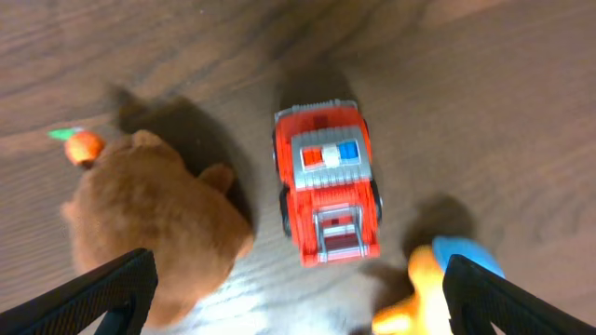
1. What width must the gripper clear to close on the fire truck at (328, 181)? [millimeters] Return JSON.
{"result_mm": 51}
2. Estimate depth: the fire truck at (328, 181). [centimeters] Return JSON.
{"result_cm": 15.3}
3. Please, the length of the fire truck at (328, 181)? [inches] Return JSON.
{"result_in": 3.8}
